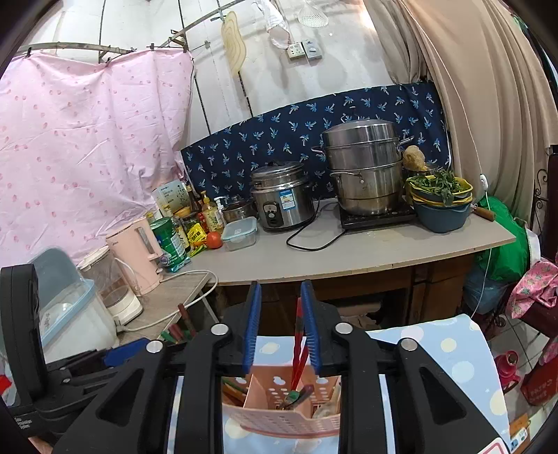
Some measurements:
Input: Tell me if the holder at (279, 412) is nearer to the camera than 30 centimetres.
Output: Yes.
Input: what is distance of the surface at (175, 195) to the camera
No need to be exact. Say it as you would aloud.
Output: One hundred ten centimetres.
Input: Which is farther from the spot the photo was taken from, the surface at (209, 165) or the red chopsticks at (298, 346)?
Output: The surface at (209, 165).
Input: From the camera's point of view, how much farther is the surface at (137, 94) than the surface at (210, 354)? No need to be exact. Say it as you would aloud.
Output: Sixty-seven centimetres.
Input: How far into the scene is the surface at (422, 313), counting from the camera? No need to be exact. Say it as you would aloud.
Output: Seventy-two centimetres.
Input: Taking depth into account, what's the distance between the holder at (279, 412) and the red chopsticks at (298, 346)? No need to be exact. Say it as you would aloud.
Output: Eight centimetres.
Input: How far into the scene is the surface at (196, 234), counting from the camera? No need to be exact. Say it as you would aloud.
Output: Ninety-eight centimetres.
